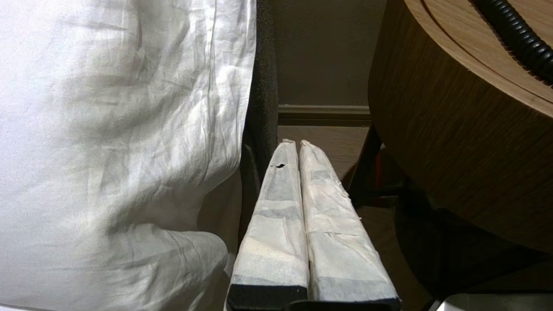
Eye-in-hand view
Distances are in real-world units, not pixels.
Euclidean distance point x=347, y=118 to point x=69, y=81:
33 inches.
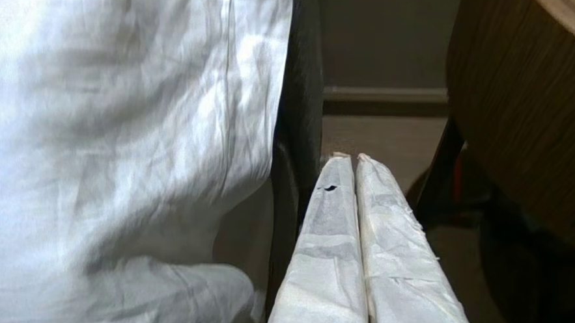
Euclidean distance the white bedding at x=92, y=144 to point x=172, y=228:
2 inches.
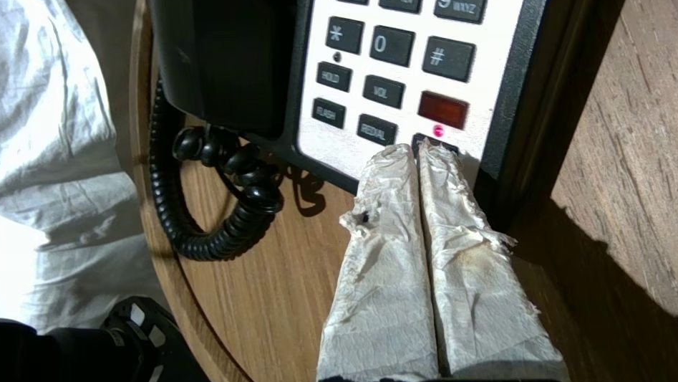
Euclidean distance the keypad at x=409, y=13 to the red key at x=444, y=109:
1 inch.
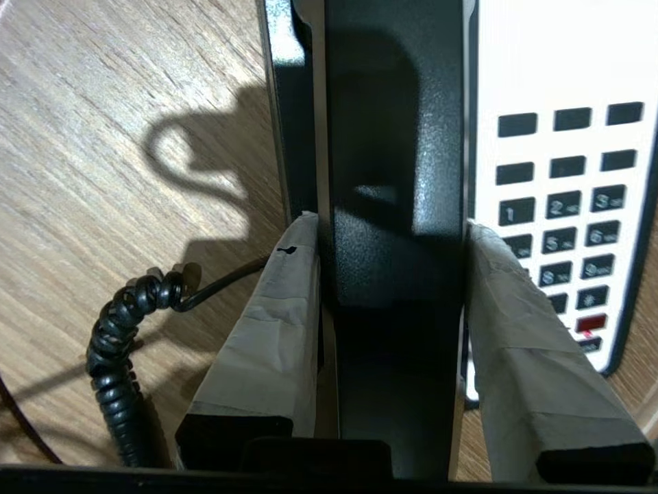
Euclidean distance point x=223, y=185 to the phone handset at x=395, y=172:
4 inches.
